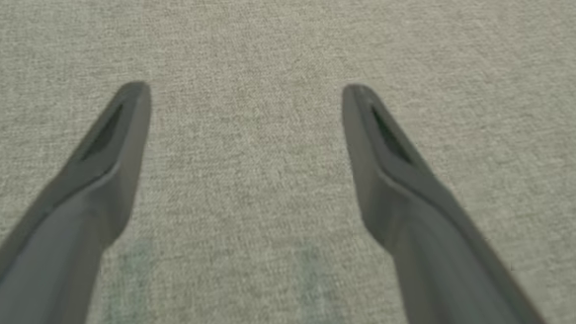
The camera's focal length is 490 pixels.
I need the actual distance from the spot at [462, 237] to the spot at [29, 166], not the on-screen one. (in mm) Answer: 125
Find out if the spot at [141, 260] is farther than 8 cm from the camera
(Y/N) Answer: Y.
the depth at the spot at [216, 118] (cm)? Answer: 16.6
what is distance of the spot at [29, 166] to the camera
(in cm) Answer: 14.3
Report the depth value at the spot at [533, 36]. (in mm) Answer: 225
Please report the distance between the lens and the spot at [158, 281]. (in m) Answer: 0.131
